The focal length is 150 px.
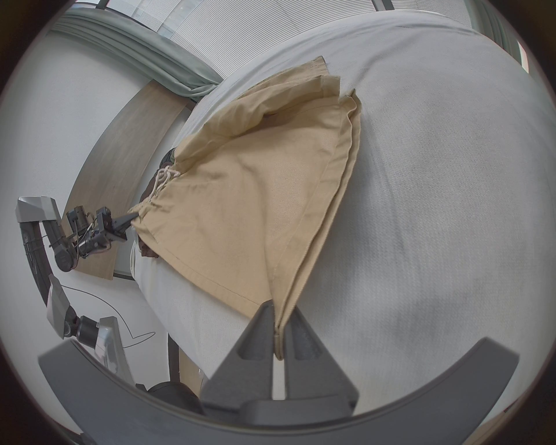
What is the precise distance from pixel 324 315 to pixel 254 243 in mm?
92

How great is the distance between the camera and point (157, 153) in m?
0.844

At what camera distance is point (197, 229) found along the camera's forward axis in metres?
0.209

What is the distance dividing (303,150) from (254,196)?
0.250 ft

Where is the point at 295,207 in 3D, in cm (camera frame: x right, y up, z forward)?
(1.6, 1.4, 13.6)

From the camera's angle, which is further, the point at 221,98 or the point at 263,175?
the point at 221,98

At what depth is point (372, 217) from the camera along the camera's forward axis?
0.105 meters

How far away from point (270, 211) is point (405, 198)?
0.390ft

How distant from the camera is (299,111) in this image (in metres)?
0.167

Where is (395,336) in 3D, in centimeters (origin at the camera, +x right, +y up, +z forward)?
(8.0, -7.8, 7.0)

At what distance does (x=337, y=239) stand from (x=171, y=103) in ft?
4.939

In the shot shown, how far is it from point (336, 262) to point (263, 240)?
6.9cm

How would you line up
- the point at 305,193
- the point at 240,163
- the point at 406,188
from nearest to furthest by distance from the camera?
the point at 406,188
the point at 305,193
the point at 240,163

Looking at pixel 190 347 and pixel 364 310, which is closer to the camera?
pixel 364 310

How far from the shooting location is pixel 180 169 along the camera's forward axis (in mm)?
295

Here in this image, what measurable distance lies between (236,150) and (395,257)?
0.245 m

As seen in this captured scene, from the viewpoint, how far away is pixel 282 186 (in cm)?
15.2

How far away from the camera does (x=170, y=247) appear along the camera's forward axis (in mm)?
215

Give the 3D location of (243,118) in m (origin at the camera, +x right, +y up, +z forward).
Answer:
(-0.050, 0.153, 0.191)

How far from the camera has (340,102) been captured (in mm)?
133

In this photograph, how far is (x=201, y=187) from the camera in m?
0.244

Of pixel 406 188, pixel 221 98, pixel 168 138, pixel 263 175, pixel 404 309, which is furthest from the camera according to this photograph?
pixel 168 138

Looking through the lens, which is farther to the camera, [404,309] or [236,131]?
[236,131]
